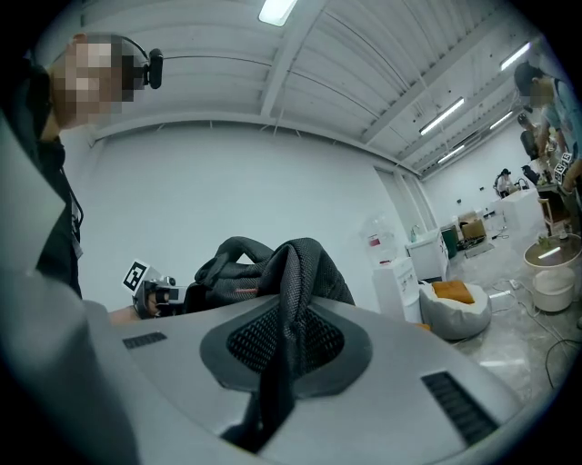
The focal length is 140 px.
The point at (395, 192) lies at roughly 2.75 m from the camera.
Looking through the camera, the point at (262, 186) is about 1.17 m away.
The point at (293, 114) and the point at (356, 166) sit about 1.26 m from each other.
